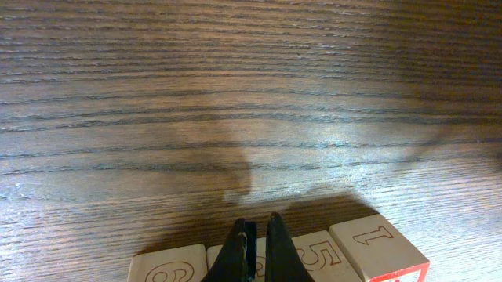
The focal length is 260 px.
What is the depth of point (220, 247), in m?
0.113
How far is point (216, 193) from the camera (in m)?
0.103
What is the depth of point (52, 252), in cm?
9.6
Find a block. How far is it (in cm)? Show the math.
Location: (175, 265)
Endpoints: (131, 263), (205, 263)
Size in pixels = 205 - 131 = 74 px
Actual size ~ 3.0 cm
Depth = focal length * actual size / size in pixels = 260 * 3.0 / 74 = 10.5 cm
